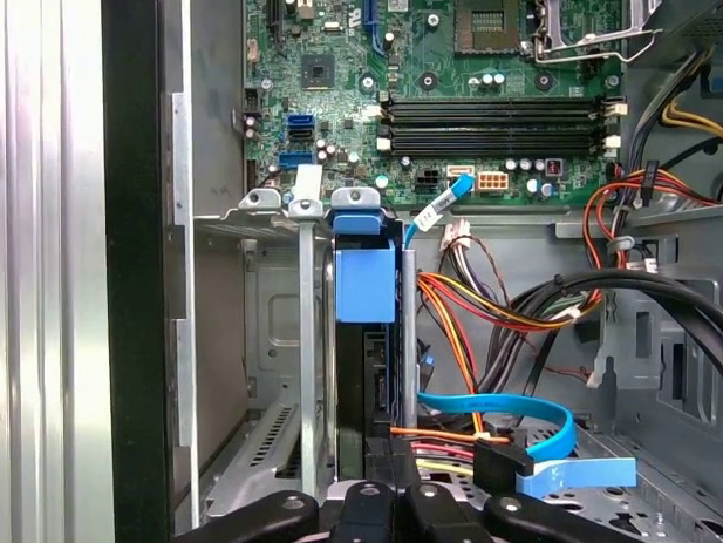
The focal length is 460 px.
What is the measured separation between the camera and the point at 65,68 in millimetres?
328

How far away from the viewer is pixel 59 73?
0.328 meters

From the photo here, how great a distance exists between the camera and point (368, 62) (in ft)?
0.990

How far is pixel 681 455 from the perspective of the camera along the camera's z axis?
0.794 ft

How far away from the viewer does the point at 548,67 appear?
29.8 centimetres

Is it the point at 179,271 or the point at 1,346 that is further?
the point at 1,346

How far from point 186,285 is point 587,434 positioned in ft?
0.837

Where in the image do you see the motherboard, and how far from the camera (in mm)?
(452, 61), 300 mm

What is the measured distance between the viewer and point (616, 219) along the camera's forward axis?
11.24 inches

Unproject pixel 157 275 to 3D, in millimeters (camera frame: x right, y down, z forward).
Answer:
(-67, 1, 151)

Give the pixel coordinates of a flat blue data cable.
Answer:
(500, 402)

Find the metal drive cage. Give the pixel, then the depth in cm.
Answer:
(304,344), 17.1 cm

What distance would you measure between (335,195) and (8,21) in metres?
0.328

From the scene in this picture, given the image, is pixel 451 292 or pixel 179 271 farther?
pixel 451 292

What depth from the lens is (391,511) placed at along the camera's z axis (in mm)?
105

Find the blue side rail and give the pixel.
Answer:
(365,279)

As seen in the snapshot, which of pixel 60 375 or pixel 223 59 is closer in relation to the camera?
pixel 223 59

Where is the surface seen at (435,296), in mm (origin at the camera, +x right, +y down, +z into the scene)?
(41, 14, 258)

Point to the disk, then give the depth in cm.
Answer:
[360,385], 17.1 cm

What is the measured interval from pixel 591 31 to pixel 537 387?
23.6 cm

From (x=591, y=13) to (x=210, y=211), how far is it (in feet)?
0.879

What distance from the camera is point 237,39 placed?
0.290 metres
